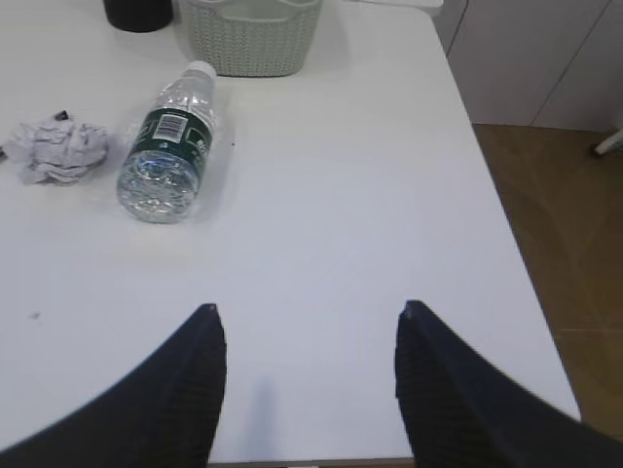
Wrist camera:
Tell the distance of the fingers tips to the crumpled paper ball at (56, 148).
~34.6 cm
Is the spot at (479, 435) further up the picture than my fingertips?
no
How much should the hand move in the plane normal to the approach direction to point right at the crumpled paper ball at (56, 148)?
left: 19.8 cm, down: 3.8 cm
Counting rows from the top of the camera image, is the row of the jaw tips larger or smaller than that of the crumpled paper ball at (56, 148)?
larger
